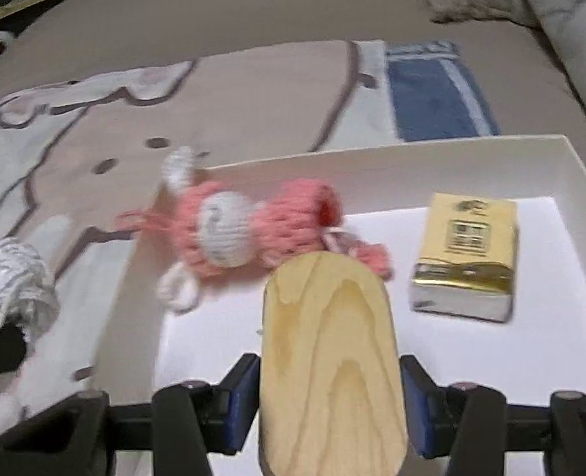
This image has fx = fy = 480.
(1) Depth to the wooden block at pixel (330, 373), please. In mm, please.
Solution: Approximately 115mm.
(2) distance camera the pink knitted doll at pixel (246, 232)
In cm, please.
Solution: Its depth is about 26.4cm.
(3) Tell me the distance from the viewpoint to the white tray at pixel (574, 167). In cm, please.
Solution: It's about 24.5cm away.
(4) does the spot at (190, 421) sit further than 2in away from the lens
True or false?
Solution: True.
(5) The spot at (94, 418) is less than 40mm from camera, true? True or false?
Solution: False.
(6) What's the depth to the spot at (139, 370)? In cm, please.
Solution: The spot at (139, 370) sits about 24.7cm away.
